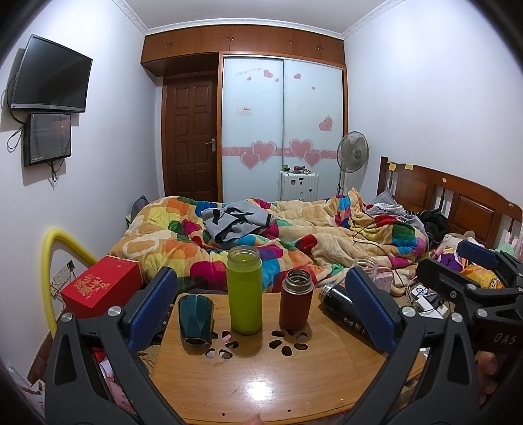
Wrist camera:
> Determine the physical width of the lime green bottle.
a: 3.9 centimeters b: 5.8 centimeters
b
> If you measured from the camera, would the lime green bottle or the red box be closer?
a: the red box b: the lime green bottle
b
